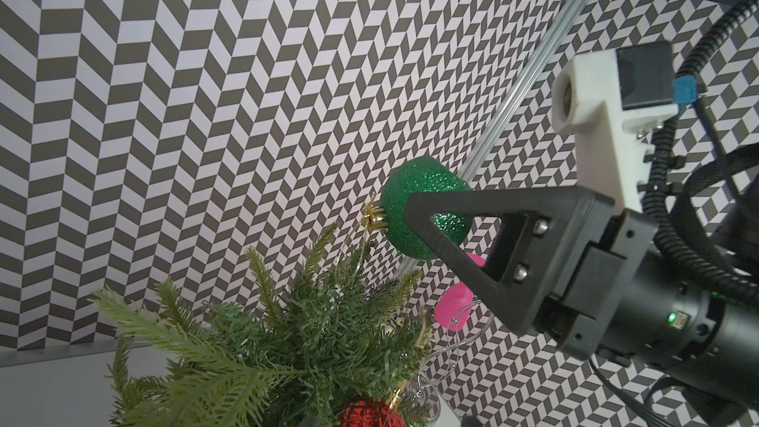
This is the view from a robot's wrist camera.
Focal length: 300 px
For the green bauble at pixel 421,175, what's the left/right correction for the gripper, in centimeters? 2.7 cm right
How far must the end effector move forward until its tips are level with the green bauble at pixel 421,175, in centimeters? around 10.1 cm
